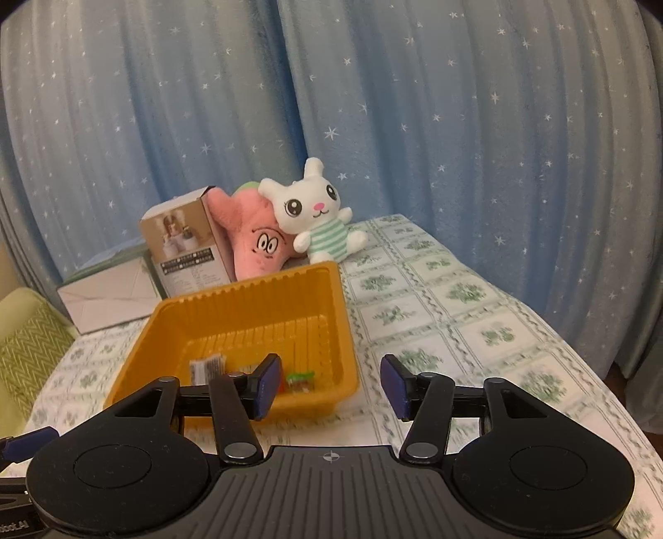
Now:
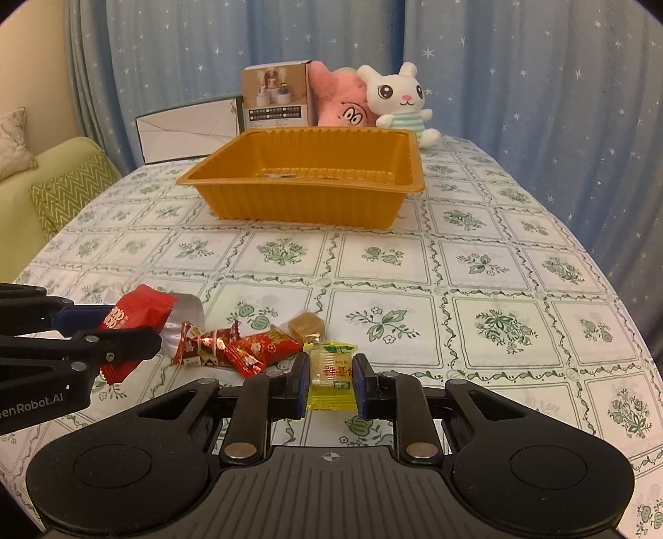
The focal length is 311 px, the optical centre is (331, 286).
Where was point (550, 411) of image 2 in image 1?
out of view
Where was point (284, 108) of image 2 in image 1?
[194, 253]
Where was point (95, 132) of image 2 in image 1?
[33, 281]
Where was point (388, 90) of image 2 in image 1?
[296, 205]
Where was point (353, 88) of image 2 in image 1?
[260, 211]
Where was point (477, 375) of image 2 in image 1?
out of view
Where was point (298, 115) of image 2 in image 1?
[211, 258]
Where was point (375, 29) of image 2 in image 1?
[268, 125]
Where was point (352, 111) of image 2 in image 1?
[266, 237]
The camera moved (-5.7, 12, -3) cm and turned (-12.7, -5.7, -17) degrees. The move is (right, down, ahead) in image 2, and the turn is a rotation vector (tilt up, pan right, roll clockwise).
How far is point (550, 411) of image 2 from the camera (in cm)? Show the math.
Match in image 1: out of view, so can't triangulate
Depth ≈ 15.6 cm
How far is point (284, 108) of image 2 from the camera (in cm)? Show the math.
Match in image 1: (194, 253)
Lens distortion: too large to triangulate
Depth ≈ 53.4 cm
